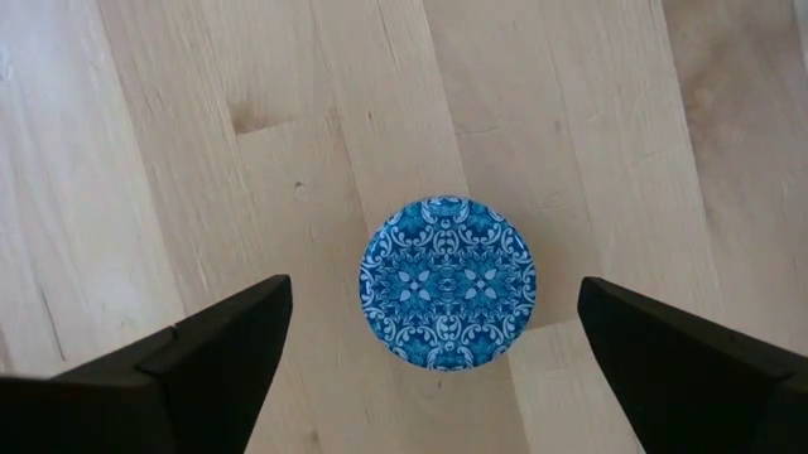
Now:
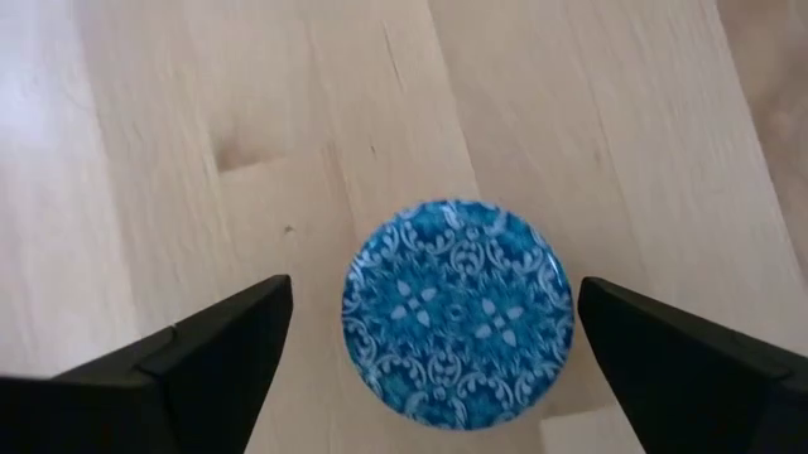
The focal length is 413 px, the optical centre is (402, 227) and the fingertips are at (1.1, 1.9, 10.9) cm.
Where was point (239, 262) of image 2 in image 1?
[256, 212]
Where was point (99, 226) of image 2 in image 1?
[129, 181]
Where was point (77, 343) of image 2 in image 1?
[120, 282]
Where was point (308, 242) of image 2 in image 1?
[316, 195]
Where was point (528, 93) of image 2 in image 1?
[504, 75]
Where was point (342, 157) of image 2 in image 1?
[344, 121]
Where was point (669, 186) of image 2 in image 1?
[614, 155]
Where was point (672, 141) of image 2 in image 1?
[619, 118]
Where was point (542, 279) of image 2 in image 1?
[504, 245]
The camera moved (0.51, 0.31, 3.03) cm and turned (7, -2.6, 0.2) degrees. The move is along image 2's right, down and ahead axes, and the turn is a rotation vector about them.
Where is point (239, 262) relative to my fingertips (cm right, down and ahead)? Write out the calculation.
Same point in image 1: (256, 212)
Lens distortion: small
Without the rotation = (256, 212) rotated by (-7, 2.6, -0.2) degrees = (276, 263)
Shift in x = 276 - 239 = 37 px
Pixels from centre = 276 - 402 = -126 px
Depth = (focal length · move right - pixels from centre · move ahead) / shift = (413 · 0.51 - (-126) · 3.03) / 37 = (210.63 - (-381.78)) / 37 = 592.41 / 37 = 16.0 cm
Right of the camera = (x - centre x) · depth / focal length = (239 - 402) · 16.0 / 413 = -6.3 cm
Down from the camera = (y - centre y) · depth / focal length = (262 - 227) · 16.0 / 413 = 1.4 cm
From the fingertips = (right, down, depth) - fingertips = (-6.3, 1.4, 16.0) - (1.1, 1.9, 10.9) = (-7.4, -0.5, 5.1) cm
Would closing now pinch that exact spot? no
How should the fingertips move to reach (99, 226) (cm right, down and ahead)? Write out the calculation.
Same point in image 1: (129, 181)
Lens distortion: small
Without the rotation = (129, 181) rotated by (-7, 2.6, -0.2) degrees = (157, 233)
Shift in x = 157 - 99 = 58 px
Pixels from centre = 157 - 402 = -245 px
Depth = (focal length · move right - pixels from centre · move ahead) / shift = (413 · 0.51 - (-245) · 3.03) / 58 = (210.63 - (-742.35)) / 58 = 952.98 / 58 = 16.4 cm
Right of the camera ≈ -12.2 cm
Down from the camera ≈ 0.0 cm
From the fingertips = (right, down, depth) - fingertips = (-12.2, 0.0, 16.4) - (1.1, 1.9, 10.9) = (-13.3, -1.9, 5.5) cm
Would closing now pinch that exact spot? no
